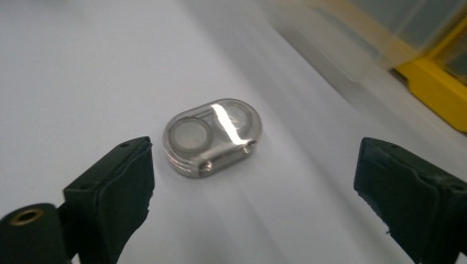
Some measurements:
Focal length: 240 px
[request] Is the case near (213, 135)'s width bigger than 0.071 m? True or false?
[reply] False
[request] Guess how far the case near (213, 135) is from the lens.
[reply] 14.8 cm
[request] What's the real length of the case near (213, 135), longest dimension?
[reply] 6.4 cm
